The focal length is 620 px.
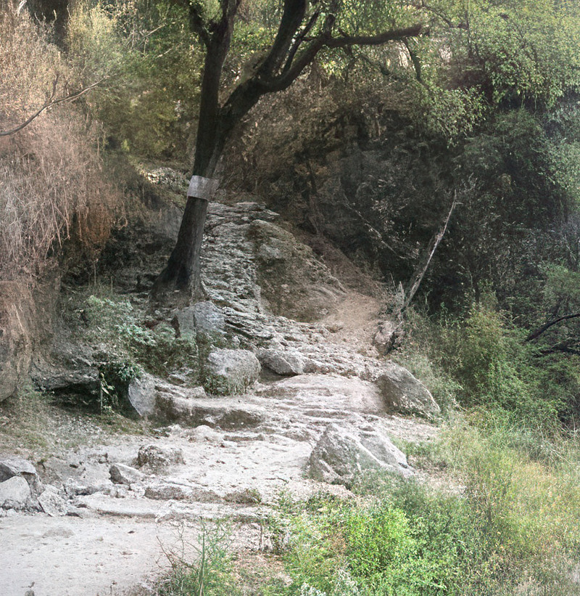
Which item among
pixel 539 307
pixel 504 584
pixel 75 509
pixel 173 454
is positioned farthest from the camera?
pixel 539 307

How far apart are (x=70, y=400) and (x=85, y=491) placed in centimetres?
218

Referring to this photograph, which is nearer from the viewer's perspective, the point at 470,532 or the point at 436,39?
the point at 470,532

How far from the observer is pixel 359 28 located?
10.8 m

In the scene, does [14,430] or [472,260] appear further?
[472,260]

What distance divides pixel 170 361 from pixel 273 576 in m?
5.05

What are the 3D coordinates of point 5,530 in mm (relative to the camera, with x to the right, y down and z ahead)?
(-1830, 1492, 3967)

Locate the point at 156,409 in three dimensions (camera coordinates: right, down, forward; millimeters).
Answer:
(-1595, 1331, 7355)

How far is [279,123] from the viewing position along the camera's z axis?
47.4 ft

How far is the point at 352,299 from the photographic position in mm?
12734

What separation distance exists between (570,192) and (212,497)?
389 inches

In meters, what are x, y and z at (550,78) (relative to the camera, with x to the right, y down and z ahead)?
(5.03, -4.23, 11.91)

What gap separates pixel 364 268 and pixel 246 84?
4893 millimetres

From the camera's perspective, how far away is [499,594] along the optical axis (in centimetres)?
360

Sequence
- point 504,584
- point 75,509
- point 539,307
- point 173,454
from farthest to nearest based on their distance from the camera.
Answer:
point 539,307, point 173,454, point 75,509, point 504,584

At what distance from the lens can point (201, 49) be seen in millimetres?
11211

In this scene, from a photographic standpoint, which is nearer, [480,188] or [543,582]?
[543,582]

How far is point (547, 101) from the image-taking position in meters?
12.2

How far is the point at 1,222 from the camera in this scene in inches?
247

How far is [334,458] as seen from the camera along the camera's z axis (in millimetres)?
5402

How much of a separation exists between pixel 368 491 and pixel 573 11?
11.4 m

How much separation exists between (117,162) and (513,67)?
321 inches

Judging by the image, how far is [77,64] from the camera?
868cm
